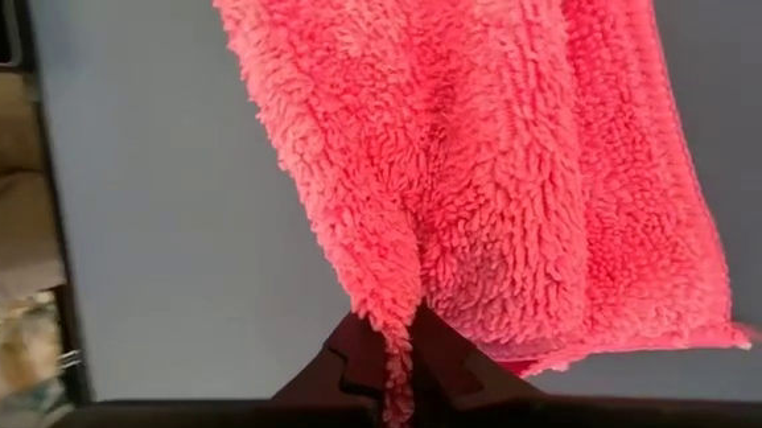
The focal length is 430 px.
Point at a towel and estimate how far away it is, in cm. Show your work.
Position in the image: (469, 119)
Opposite edges: (311, 222), (677, 116)
Apparent size = sqrt((677 - 311)^2 + (222 - 116)^2) = 381 px
Real size: about 8.9 cm
Distance = focal length * real size / apparent size = 430 * 8.9 / 381 = 10.0 cm
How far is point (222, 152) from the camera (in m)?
0.19
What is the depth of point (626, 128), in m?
0.10
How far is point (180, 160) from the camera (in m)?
0.21
